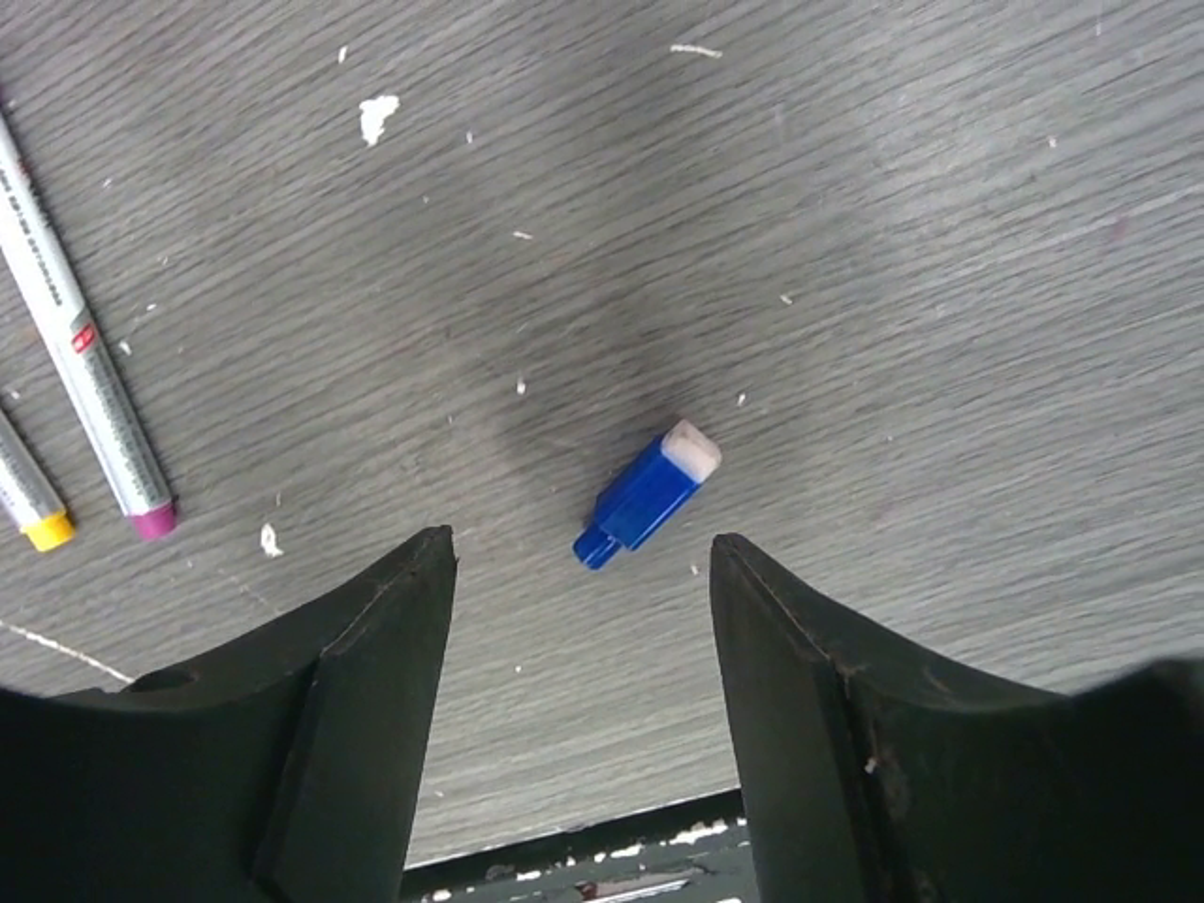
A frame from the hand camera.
Width across the blue cap located at <674, 465>, please. Tell me briefly. -> Approximately 1.4 centimetres.
Give an estimate of the distance between the magenta cap located at <153, 525> and the yellow cap located at <47, 535>. Tell me briefly. -> About 3.1 centimetres, straight-line.
Could you tell me how long the blue cap located at <674, 465> is in the real world? Tell me briefly. -> My estimate is 4.0 centimetres.
How far back from the lens is the magenta cap located at <153, 525>? Tell me briefly. -> Looks like 18.0 centimetres.
Please identify which of the white pen located at <31, 245> and the yellow cap located at <47, 535> is nearest the camera. Tell me briefly. -> Closer: the white pen
